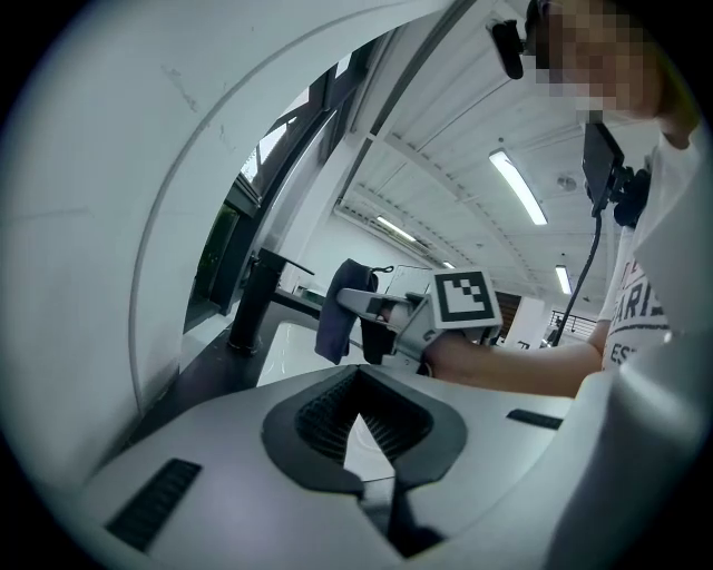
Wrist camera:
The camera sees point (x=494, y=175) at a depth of 160 cm.
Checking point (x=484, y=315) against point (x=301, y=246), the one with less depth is point (x=484, y=315).
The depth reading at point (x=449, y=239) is 399 cm.
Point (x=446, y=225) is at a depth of 344 cm.
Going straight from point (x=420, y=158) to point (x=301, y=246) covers 202 cm.
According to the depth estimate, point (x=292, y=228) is 168 cm from the camera.
